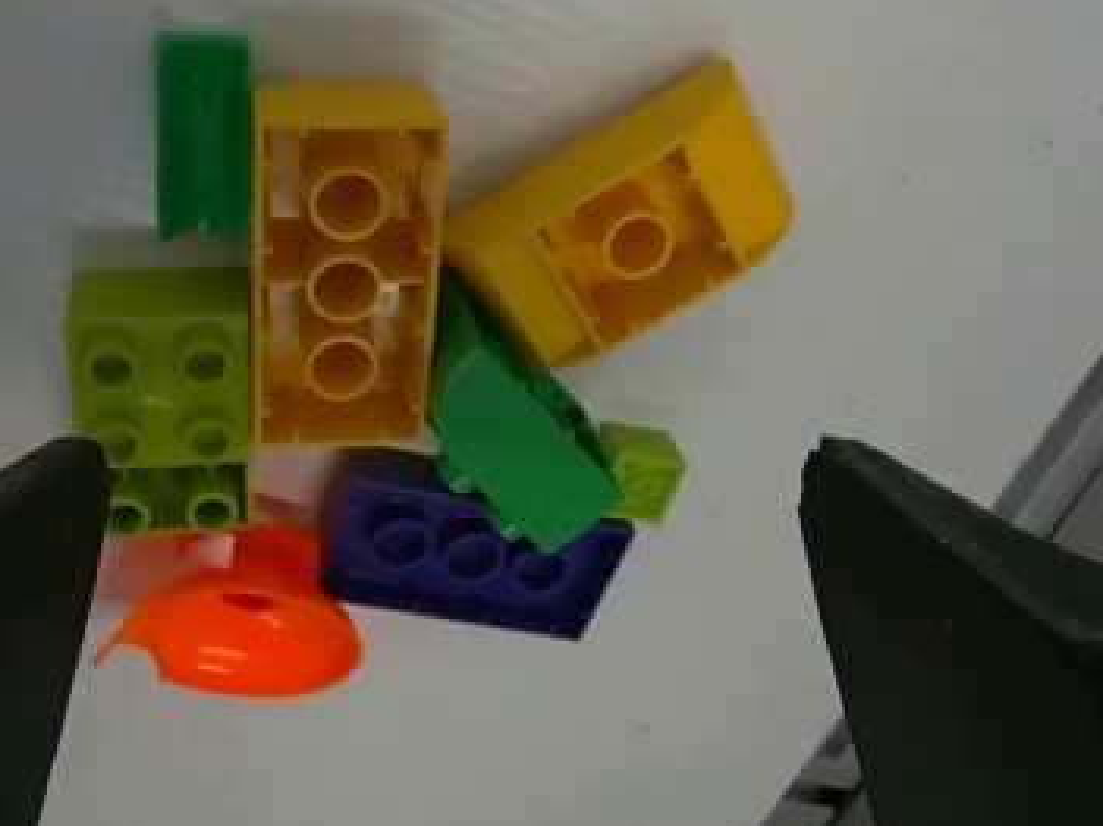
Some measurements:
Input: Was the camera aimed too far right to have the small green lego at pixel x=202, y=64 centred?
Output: yes
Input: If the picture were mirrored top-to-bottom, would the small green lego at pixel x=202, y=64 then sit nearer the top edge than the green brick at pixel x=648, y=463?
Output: no
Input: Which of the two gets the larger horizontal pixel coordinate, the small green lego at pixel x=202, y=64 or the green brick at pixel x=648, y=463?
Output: the green brick
